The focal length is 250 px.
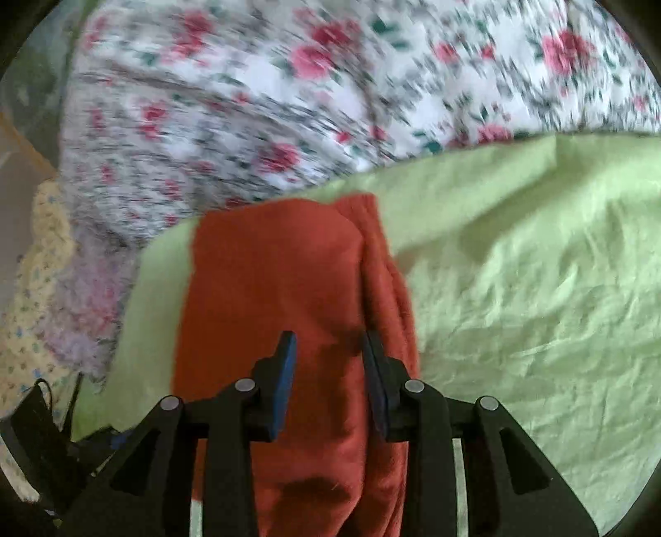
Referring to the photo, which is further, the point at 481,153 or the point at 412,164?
the point at 412,164

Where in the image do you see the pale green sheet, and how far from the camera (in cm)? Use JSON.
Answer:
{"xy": [517, 289], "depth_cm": 12.6}

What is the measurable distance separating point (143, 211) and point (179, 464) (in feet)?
1.449

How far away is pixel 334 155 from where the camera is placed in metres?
0.201

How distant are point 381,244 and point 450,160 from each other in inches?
3.27

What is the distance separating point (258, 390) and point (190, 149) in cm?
24.5

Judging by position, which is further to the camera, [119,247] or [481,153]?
[119,247]

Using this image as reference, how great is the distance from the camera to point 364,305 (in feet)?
0.504

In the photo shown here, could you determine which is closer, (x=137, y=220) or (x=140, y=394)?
(x=140, y=394)

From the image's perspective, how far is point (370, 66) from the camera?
0.405 feet

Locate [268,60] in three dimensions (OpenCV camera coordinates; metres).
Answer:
(-0.042, -0.148, 0.127)

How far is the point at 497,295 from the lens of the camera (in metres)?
0.134

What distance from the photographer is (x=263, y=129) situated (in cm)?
18.7

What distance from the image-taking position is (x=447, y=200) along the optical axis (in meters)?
0.159

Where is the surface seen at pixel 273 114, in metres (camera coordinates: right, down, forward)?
(-0.043, -0.123, 0.168)

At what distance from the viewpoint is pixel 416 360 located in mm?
141

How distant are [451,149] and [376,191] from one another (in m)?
0.071

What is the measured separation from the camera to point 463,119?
138 mm
